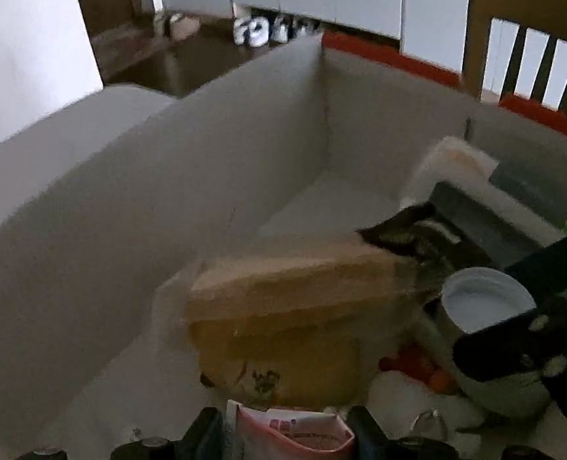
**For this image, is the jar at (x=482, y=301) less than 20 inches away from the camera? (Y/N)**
Y

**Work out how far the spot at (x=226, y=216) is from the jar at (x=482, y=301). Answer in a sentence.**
The straight-line distance between the spot at (x=226, y=216) and the jar at (x=482, y=301) is 6.2 inches.

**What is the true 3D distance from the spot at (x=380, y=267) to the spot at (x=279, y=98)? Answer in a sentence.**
Measured in 3D, the distance from the spot at (x=380, y=267) to the spot at (x=279, y=98) is 5.5 inches.

